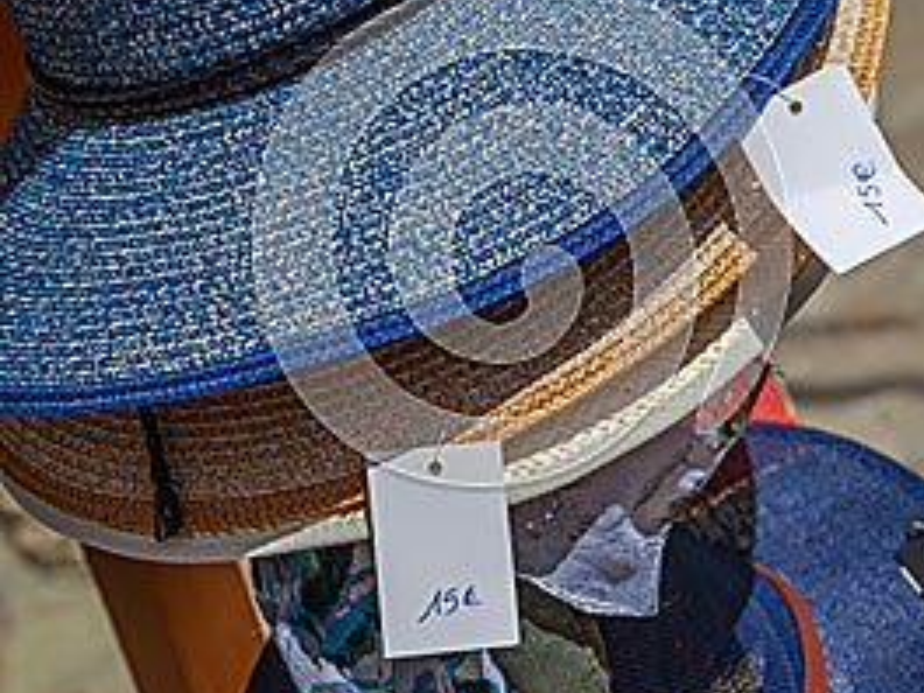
gripper aperture needed for the white price tag at x=442, y=551? -> Something like 0.05 m.
how far away is the white price tag at x=442, y=551 from the camera in this shot -> The depth is 1.21 m.
